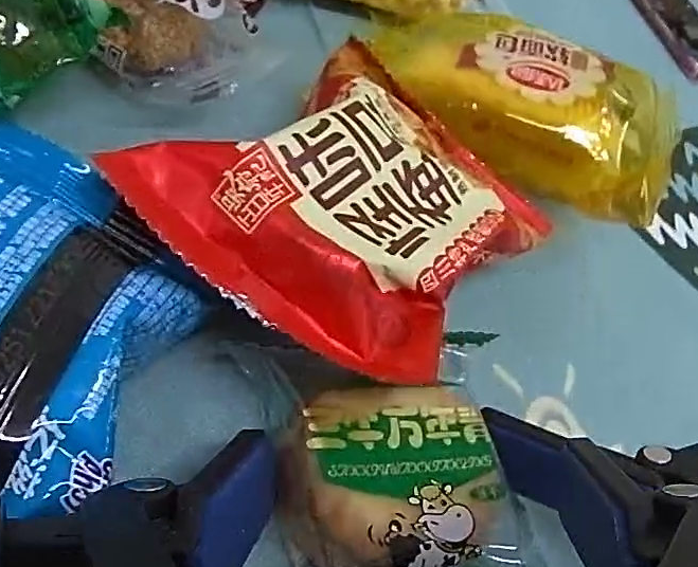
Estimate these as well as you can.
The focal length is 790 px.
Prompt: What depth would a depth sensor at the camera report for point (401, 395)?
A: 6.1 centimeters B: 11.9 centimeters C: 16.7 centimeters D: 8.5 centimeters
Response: C

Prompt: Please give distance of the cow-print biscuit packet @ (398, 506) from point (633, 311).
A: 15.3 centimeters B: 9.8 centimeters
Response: A

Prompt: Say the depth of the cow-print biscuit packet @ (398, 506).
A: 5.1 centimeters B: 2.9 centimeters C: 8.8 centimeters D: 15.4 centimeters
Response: D

